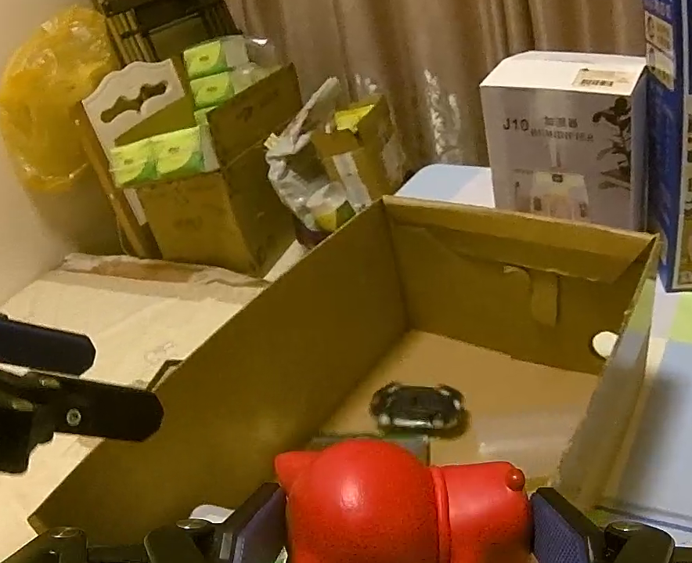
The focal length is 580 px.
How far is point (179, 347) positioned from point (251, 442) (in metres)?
0.750

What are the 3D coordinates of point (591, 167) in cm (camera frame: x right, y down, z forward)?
(20.5, -10.2, 46.1)

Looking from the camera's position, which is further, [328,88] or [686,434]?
[328,88]

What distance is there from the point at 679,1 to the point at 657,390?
292 mm

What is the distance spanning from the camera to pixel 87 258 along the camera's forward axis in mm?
1574

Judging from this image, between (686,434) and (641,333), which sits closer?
(641,333)

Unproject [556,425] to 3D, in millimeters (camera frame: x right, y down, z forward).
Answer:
(146, 98, 378)

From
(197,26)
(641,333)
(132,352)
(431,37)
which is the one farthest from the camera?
(197,26)

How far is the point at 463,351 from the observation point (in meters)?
0.469

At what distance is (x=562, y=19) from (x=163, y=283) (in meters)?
1.169

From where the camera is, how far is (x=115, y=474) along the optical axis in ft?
0.944

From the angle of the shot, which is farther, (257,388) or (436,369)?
(436,369)

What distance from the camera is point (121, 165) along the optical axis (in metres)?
1.214

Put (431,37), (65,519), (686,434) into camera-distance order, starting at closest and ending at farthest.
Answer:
(65,519) < (686,434) < (431,37)

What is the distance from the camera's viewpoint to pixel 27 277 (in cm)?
153.8

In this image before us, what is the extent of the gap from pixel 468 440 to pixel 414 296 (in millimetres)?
138

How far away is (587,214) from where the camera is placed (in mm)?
489

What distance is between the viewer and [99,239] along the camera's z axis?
1.712m

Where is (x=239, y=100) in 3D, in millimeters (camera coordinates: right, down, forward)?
(-232, -392, 1210)

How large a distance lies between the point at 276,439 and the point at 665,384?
290mm

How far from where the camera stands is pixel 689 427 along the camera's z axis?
349mm

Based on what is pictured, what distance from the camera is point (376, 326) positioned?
0.470 metres

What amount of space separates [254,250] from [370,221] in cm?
87.3
